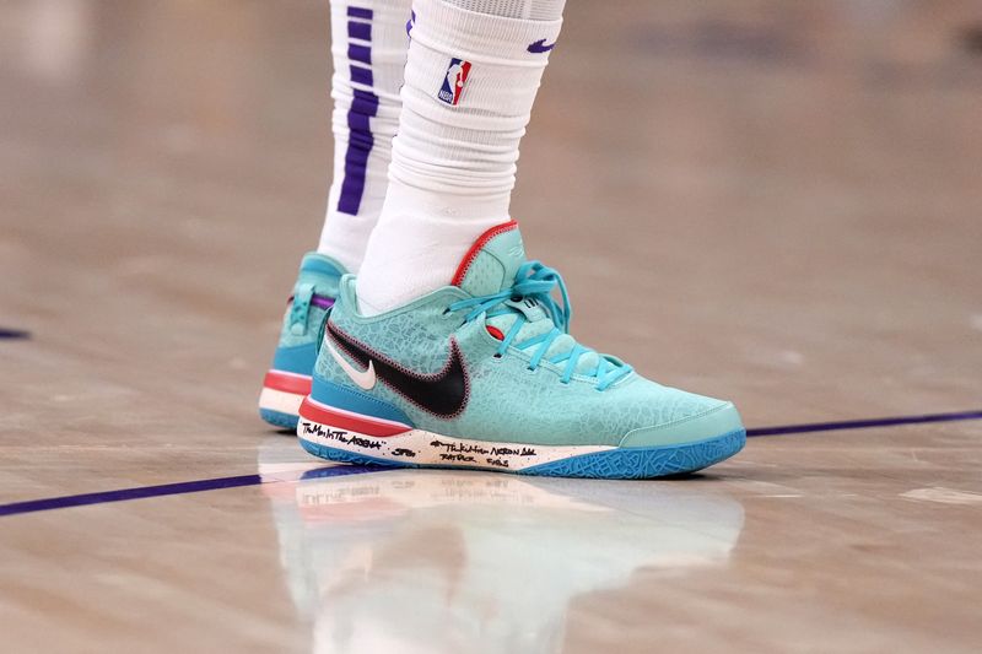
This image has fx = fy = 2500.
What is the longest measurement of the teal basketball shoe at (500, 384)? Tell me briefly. The overall length of the teal basketball shoe at (500, 384) works out to 0.31m.
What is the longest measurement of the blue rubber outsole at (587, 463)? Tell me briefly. The overall length of the blue rubber outsole at (587, 463) works out to 0.31m.
